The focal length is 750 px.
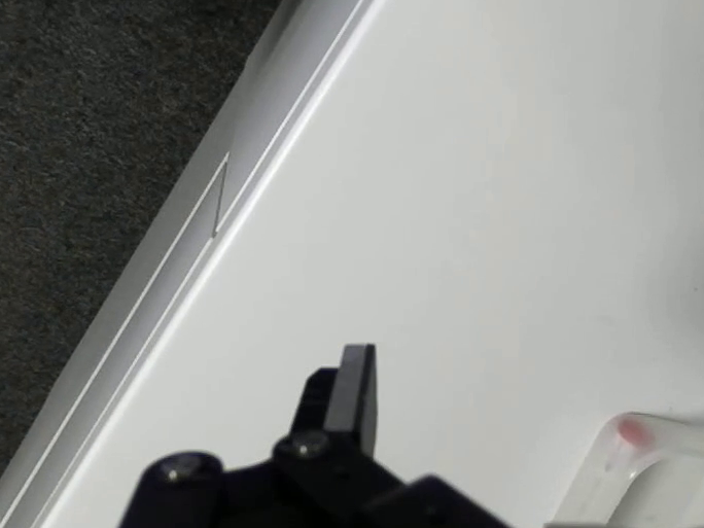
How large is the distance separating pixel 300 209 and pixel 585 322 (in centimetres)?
15.4

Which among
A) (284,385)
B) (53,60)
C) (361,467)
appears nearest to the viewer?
(361,467)

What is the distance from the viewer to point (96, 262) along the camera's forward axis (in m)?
1.273

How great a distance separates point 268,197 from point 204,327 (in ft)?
0.220

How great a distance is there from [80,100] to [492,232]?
97.4cm

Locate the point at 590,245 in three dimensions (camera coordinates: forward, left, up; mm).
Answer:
(353, -115, 9)

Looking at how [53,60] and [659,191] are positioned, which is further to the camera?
[53,60]

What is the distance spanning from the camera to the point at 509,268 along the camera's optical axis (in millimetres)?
352

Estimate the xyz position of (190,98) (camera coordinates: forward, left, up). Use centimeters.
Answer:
(118.7, 24.1, 25.1)

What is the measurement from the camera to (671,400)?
0.396 m

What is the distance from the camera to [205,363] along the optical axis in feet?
1.150

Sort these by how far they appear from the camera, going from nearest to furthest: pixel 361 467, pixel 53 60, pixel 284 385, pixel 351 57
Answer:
pixel 361 467, pixel 351 57, pixel 284 385, pixel 53 60

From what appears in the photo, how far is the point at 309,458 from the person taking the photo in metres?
0.115

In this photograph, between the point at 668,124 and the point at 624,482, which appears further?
the point at 624,482

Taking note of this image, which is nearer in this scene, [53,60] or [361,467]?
[361,467]

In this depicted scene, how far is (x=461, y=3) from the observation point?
0.304m

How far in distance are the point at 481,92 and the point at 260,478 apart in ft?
0.778

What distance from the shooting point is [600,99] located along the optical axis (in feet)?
1.069

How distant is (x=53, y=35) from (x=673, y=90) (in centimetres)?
101.5

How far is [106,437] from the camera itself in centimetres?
35.9

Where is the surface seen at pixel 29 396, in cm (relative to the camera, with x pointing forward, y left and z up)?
(135.9, 54.8, -22.9)

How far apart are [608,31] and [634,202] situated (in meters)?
0.081

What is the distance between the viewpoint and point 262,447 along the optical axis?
37.2cm
